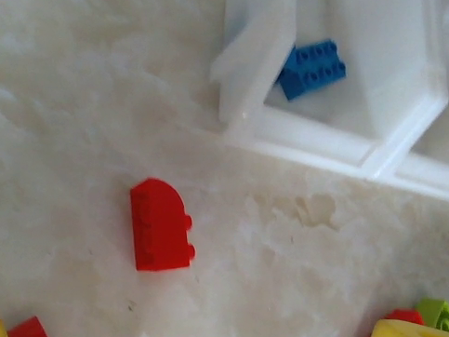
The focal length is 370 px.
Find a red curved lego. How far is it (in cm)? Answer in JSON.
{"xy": [161, 223], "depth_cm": 18.7}
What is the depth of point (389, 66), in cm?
24.5
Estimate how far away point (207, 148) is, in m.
0.24
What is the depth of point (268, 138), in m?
0.22
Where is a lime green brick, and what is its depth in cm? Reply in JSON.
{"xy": [438, 314], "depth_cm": 27.9}
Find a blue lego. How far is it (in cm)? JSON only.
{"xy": [314, 65], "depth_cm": 26.3}
